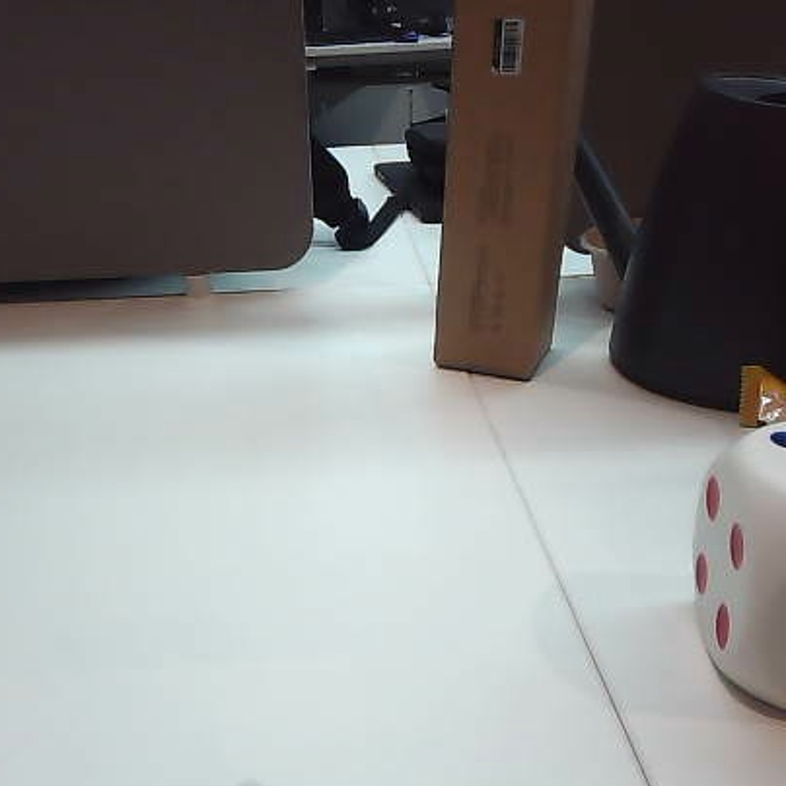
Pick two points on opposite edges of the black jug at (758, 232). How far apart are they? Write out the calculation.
Physical span ~ 17.4 cm
Endpoints: (758, 76), (758, 364)
Span in pixels = 364 - 76 = 288 px
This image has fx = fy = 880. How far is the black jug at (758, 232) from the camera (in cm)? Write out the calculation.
Depth = focal length * physical span / span in pixels = 880 * 17.4 / 288 = 53.2 cm
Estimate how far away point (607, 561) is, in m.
0.403
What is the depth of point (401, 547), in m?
0.416
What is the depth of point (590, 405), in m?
0.556
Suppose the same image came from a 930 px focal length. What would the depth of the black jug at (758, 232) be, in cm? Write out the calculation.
Depth = focal length * physical span / span in pixels = 930 * 17.4 / 288 = 56.2 cm
